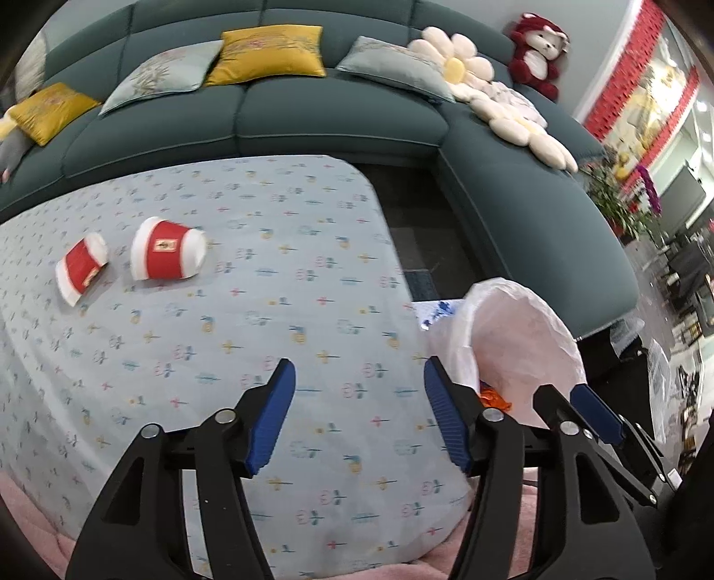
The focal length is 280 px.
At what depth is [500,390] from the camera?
0.447 m

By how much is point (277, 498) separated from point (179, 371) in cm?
15.1

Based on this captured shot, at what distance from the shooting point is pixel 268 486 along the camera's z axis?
0.187 m

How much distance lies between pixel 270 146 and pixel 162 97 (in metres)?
0.471

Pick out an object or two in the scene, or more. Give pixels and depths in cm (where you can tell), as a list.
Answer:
- big cup (168, 254): 24.6 cm
- tablecloth (267, 285): 29.1 cm
- small cup (81, 268)

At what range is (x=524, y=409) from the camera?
37.2 centimetres

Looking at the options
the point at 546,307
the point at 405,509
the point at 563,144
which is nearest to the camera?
the point at 405,509

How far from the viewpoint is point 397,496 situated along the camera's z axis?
20.3cm

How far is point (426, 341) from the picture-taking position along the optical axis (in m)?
0.296

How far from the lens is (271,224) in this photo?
33.6cm

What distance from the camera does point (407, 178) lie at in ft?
3.870

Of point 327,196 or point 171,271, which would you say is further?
point 327,196

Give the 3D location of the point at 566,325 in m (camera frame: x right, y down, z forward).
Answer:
(0.471, 0.078, 0.487)

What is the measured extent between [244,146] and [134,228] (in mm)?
535

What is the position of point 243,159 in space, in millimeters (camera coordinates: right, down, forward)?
(-193, -220, 398)

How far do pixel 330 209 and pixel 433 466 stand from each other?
34.0cm

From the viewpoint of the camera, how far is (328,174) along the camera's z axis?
0.415 m

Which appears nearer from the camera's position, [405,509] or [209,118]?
[405,509]
